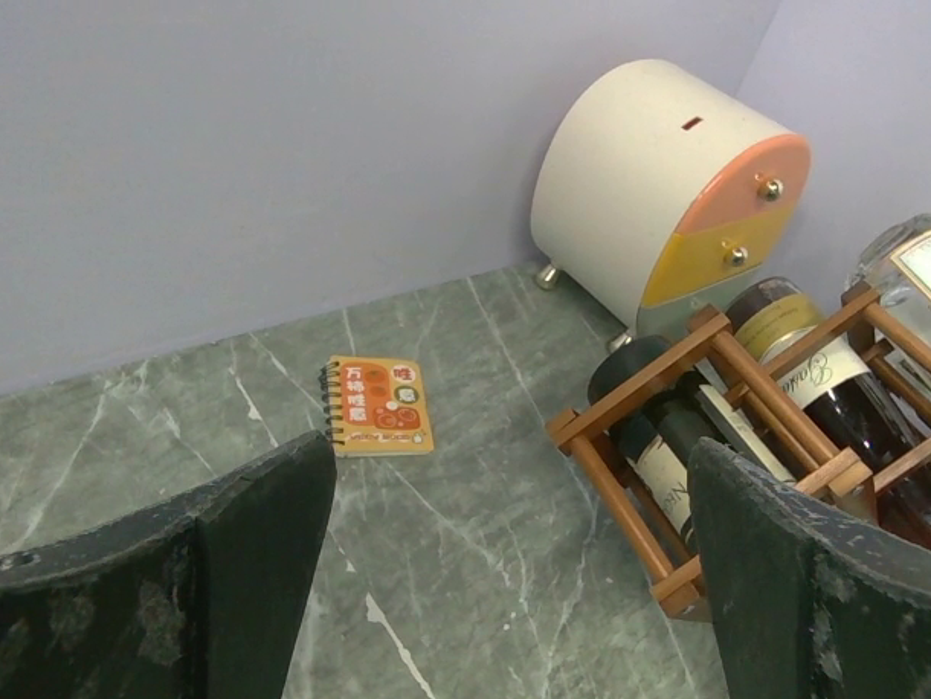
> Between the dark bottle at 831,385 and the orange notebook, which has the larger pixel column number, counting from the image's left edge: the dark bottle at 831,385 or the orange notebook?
The dark bottle
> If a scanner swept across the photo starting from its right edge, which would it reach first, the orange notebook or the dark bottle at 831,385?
The dark bottle
